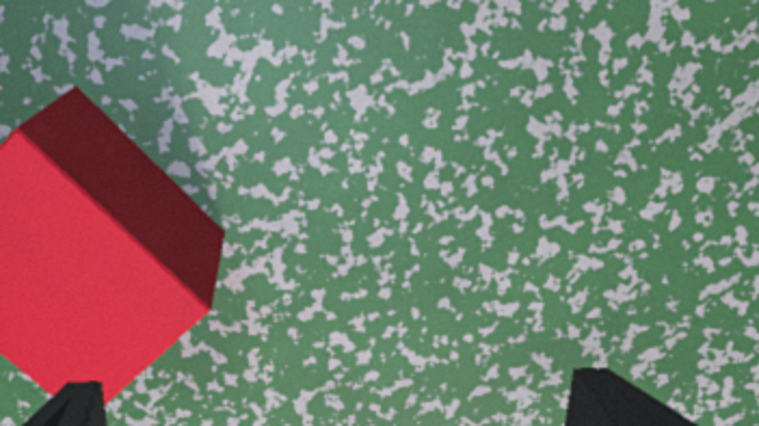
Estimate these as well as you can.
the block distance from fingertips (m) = 0.08
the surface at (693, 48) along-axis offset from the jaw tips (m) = 0.12
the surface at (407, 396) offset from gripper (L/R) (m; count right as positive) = +0.03
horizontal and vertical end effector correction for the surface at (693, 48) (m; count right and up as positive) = +0.10, +0.03
